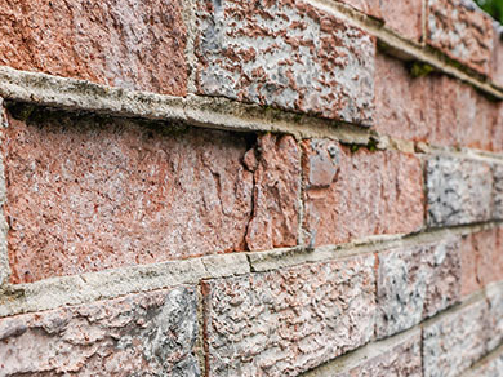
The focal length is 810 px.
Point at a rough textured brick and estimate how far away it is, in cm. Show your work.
Pixel: (142, 194)
Opposite edges: (8, 196), (297, 191)
Span in pixels = √((297 − 8)² + (196 − 191)²) = 289 px
Real span ≈ 13.5 cm
Depth = focal length × real span / span in pixels = 810 × 13.5 / 289 = 37.8 cm
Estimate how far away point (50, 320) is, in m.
0.340
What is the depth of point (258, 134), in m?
0.438
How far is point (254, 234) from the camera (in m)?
0.445
